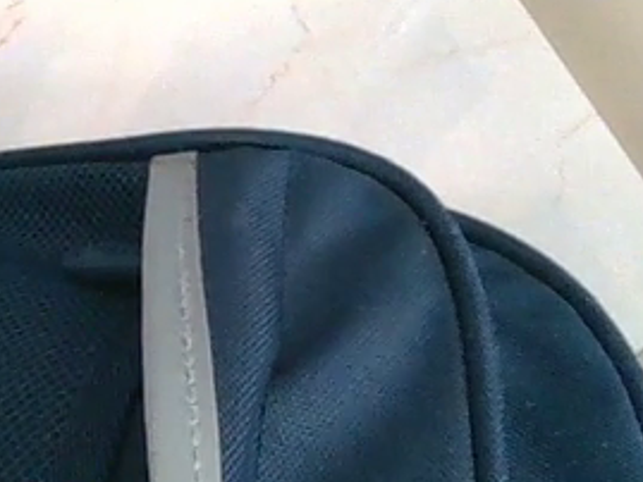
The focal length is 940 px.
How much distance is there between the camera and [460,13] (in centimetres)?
80.9

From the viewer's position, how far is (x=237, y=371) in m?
0.13

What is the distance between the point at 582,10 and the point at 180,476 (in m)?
0.85

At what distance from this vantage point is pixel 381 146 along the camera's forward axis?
0.68 metres

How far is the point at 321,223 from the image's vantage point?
6.41 inches

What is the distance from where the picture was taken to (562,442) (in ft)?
0.52

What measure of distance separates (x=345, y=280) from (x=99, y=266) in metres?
0.04

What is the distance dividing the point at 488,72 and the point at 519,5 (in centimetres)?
10.6

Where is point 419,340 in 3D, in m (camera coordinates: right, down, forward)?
(0.015, 0.016, 0.154)

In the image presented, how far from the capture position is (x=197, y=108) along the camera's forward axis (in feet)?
2.00

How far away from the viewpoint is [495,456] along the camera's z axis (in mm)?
143

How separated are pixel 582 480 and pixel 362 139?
1.735 feet

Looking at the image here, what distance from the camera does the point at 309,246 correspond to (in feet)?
0.52

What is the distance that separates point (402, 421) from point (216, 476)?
0.04m

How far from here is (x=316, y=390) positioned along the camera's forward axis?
5.50 inches

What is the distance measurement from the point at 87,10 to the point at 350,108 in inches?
7.67

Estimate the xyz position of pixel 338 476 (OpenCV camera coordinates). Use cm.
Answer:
(0.2, 3.3, 13.3)

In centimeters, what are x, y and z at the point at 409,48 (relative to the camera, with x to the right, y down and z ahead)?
(6.4, -14.6, 75.1)
